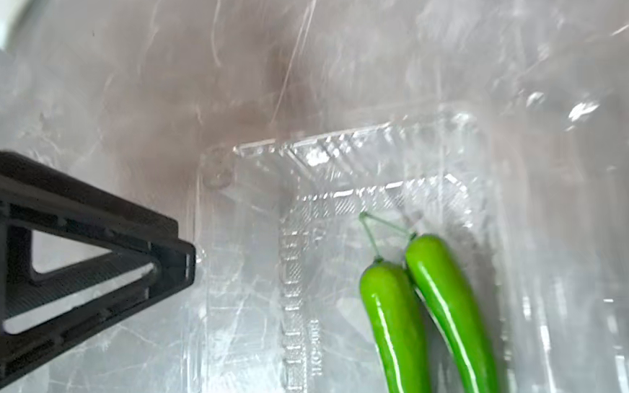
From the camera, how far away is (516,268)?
0.213m

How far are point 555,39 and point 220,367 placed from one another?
0.227 meters

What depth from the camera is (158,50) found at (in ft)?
1.038

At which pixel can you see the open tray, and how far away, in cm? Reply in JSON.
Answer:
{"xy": [242, 296], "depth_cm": 26.0}

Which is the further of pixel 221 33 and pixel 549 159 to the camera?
pixel 221 33

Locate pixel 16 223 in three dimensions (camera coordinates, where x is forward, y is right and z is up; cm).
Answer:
(16.0, -9.2, -0.7)

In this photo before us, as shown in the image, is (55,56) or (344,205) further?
(55,56)

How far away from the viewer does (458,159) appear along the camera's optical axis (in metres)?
0.232

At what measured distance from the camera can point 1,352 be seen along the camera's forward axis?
0.519 feet

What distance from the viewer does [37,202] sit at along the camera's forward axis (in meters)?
0.158

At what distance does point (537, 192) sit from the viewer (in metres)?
0.216

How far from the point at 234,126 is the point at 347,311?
11.8cm

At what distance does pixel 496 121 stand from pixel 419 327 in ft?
0.325

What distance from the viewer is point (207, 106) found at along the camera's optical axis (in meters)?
0.293

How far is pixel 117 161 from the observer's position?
1.016 feet

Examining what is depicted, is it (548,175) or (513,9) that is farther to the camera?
(513,9)

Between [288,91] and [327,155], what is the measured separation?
44 millimetres

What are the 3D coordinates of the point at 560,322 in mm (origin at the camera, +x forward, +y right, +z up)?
(203, 106, -50)
